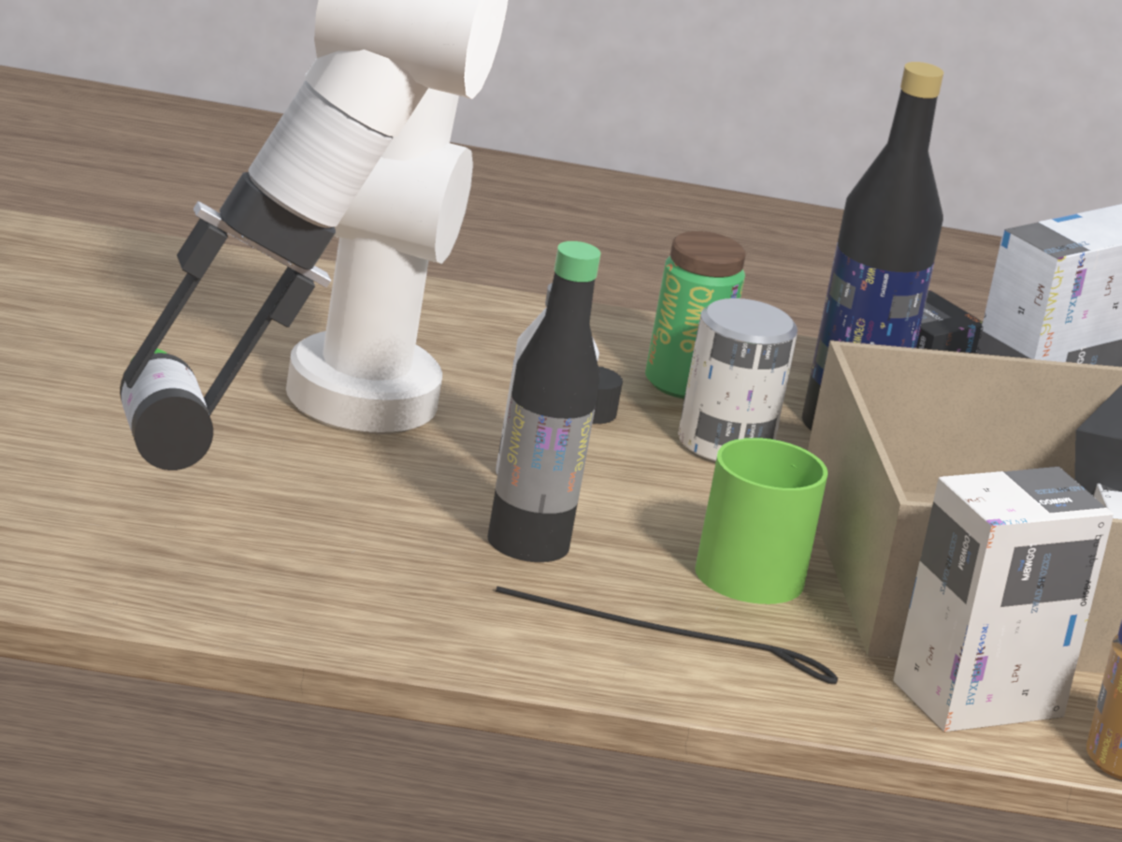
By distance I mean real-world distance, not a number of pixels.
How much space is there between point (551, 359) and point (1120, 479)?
444mm

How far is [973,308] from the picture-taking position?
4.908m

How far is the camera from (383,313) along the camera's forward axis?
294.0cm

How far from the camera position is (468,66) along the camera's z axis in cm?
237.7

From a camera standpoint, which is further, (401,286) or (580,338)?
(401,286)

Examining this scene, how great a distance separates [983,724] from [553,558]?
0.335m

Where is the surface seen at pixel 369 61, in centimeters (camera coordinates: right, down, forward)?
(-11.5, -21.6, 238.2)

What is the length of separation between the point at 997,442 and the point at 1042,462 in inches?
1.63

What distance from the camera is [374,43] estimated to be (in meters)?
2.377

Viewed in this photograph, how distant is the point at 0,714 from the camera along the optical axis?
12.079 feet

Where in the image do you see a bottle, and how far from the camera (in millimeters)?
(167, 413), 2409 millimeters

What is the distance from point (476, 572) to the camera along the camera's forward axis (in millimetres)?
2792

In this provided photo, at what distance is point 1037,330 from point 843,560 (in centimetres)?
27.6

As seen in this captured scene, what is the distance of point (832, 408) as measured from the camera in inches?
115.22

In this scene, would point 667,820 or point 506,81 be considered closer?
point 667,820

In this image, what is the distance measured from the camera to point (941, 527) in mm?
2676

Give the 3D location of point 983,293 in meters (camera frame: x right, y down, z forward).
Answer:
(0.528, -0.160, 4.955)

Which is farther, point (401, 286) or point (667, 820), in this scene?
point (667, 820)
